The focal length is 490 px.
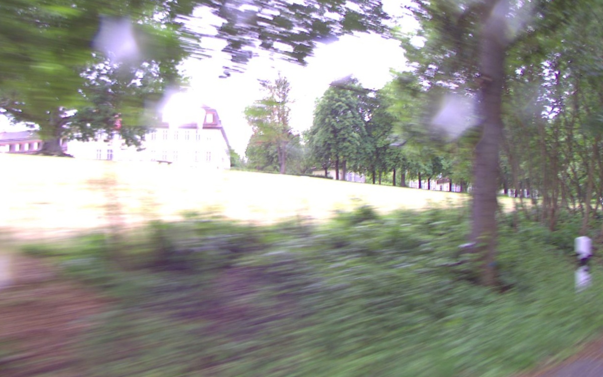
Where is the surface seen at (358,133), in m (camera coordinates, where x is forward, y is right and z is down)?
(73.07, 8.08, -7.64)

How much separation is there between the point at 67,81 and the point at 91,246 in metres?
3.18

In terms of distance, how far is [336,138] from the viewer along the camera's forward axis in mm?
74098

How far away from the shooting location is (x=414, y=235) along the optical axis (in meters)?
9.28

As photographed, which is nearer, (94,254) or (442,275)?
(94,254)

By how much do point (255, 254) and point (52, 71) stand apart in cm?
441

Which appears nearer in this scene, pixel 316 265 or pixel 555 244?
pixel 316 265

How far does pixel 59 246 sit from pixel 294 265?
10.6ft

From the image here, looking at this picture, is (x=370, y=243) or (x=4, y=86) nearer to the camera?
(x=4, y=86)

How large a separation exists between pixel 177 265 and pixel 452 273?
418 cm

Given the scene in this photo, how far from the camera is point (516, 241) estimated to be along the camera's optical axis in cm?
1020

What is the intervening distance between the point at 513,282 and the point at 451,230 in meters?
2.33

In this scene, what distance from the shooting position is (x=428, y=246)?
8.90 meters

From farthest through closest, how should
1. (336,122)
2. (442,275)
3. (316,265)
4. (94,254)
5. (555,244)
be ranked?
(336,122) > (555,244) > (442,275) > (316,265) > (94,254)

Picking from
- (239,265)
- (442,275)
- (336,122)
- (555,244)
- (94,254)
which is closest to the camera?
(94,254)

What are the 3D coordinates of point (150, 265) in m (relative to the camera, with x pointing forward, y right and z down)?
(6.18, -1.95, 0.95)

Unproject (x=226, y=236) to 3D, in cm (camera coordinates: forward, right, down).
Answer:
(720, -111, 68)

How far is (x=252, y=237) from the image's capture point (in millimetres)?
7718

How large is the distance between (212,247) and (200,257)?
67 centimetres

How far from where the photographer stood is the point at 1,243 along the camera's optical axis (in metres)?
6.17

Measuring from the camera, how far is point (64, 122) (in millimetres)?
53821

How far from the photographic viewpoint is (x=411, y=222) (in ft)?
33.3

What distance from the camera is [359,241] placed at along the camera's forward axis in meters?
8.13
